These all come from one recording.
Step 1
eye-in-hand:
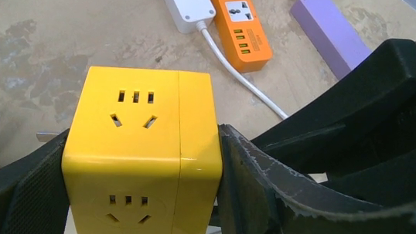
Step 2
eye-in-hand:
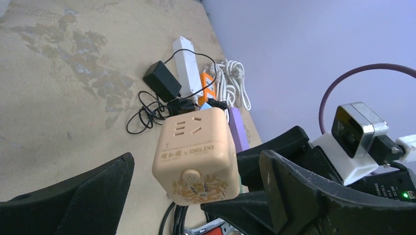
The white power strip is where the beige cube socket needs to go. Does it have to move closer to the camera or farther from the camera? farther
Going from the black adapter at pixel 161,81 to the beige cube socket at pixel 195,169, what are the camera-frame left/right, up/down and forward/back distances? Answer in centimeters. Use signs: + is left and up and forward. -8.8, -10.5, -27.9
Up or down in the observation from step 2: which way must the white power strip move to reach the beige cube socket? down
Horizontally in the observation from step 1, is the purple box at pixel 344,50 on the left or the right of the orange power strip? right
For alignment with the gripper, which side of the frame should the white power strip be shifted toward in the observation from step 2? right
